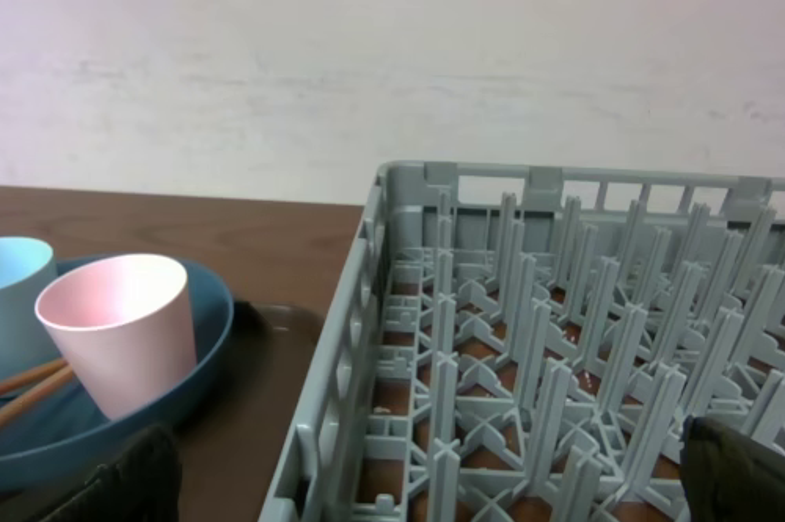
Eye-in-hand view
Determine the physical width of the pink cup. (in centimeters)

7.2

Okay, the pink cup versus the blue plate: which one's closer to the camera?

blue plate

